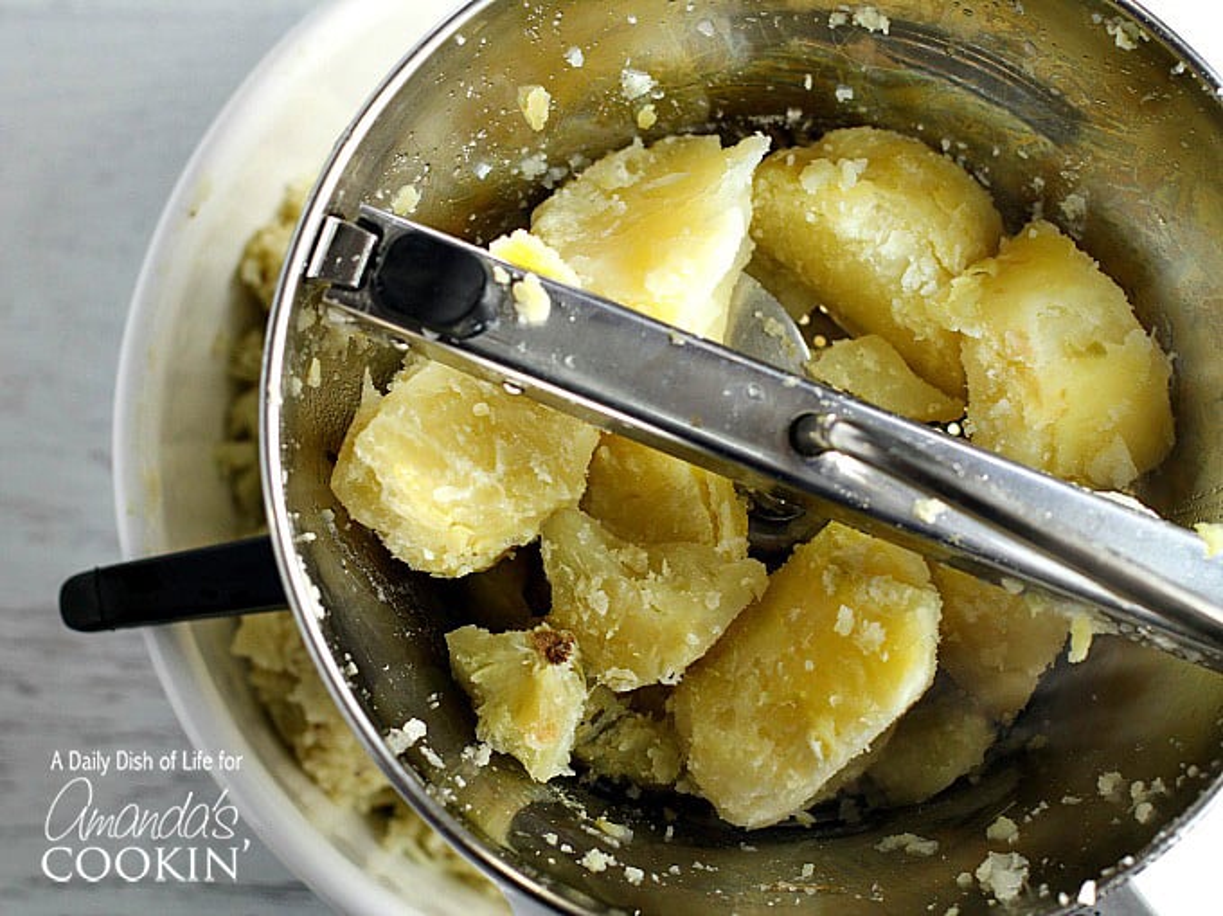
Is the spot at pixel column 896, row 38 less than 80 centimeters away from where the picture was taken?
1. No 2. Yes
2
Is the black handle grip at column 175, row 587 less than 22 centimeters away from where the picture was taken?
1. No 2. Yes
1
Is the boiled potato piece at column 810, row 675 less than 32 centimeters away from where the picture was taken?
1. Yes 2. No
2
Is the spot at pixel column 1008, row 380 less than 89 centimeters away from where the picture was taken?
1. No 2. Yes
2
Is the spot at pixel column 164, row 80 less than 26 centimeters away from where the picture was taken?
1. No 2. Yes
1
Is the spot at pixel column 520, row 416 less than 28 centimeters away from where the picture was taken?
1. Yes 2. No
2
